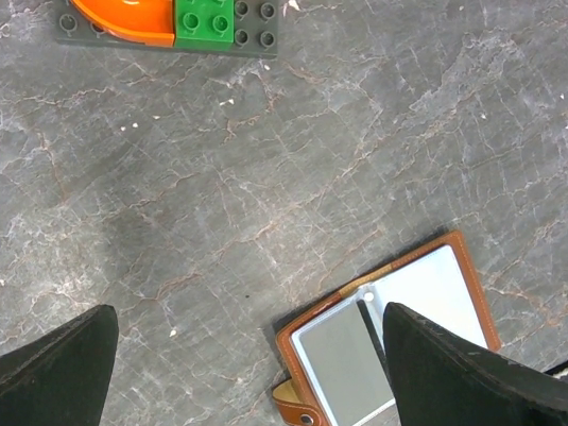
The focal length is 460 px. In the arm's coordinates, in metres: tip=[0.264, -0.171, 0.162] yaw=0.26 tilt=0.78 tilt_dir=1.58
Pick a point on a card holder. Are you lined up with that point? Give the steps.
Card holder: pixel (295, 401)
Spot straight below the gripper: (194, 255)
Gap right in the image ~ 0.067 m
Gap up in the image ~ -0.106 m
Image right, in the arm's axes = (cos(yaw), sin(yaw)) = (cos(0.26), sin(0.26)) = (0.966, 0.257)
Image up, in the arm's axes = (-sin(yaw), cos(yaw)) = (-0.257, 0.966)
Move = gap right * image right + gap up * image up = 0.067 * (0.966, 0.257) + (-0.106) * (-0.257, 0.966) = (0.092, -0.085) m
Goal = tip + move = (0.264, -0.171) + (0.092, -0.085) = (0.356, -0.256) m
Distance to move = sqrt(0.092**2 + (-0.085)**2) = 0.125 m
Lined up (within 0.02 m)? 0.125 >= 0.02, so no
